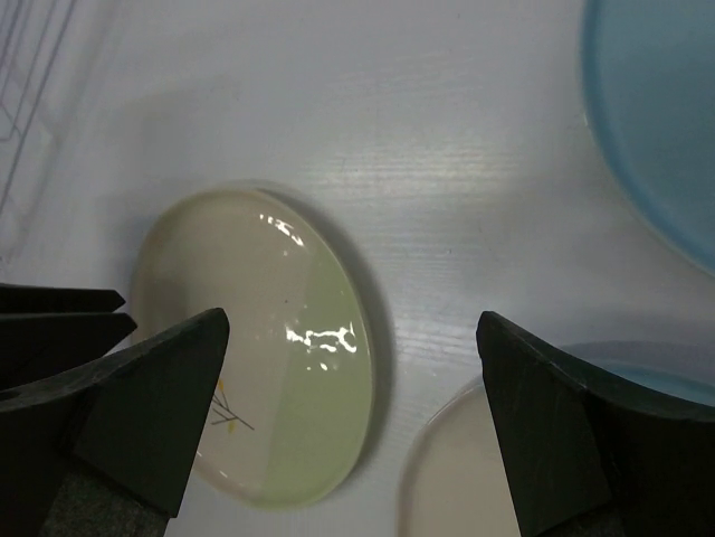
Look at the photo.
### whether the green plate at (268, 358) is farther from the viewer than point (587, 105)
yes

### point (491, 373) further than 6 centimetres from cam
yes

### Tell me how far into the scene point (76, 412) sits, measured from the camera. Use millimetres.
Measured from the camera, point (76, 412) is 73 millimetres away.

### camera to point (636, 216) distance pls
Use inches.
The z-distance from the camera to point (636, 216) is 7 inches.

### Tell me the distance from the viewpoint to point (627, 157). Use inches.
Along the camera's viewing axis, point (627, 157) is 7 inches out.

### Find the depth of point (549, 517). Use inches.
Point (549, 517) appears at a camera distance of 4 inches.

